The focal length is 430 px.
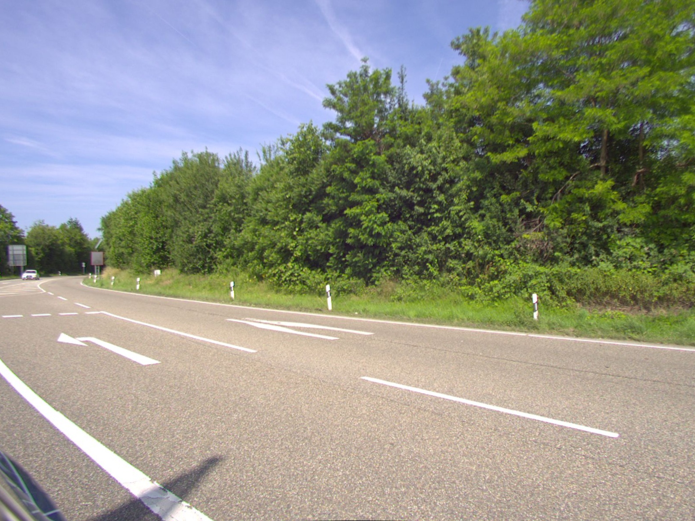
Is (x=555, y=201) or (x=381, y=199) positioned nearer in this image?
(x=555, y=201)

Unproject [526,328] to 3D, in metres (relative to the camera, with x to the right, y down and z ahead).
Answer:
(4.75, 1.75, 11.38)

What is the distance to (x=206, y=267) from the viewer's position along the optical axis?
3189 centimetres

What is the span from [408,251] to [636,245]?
8056mm

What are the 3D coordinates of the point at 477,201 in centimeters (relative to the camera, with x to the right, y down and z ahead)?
(507, -222, 1670)

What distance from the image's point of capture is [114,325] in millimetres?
11998

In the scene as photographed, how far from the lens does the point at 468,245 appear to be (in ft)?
52.7

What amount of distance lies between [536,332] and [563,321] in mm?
809

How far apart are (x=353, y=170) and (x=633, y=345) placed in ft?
40.4

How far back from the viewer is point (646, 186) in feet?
47.1

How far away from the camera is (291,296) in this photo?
22.2 meters

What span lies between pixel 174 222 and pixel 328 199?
18.8 metres

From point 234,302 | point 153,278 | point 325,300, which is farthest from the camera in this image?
point 153,278

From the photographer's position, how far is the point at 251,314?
15.5 metres

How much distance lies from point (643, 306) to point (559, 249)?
3.08 metres

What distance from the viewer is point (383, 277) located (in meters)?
18.9

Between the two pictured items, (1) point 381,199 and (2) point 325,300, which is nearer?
(1) point 381,199

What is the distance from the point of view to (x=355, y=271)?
783 inches

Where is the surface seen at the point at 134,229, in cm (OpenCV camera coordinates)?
(-2030, -293, 4200)

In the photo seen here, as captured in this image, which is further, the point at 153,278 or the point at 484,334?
the point at 153,278

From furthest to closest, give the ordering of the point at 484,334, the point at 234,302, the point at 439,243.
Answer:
the point at 234,302 > the point at 439,243 > the point at 484,334

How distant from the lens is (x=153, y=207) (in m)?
38.2

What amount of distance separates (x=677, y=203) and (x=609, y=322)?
6049 millimetres
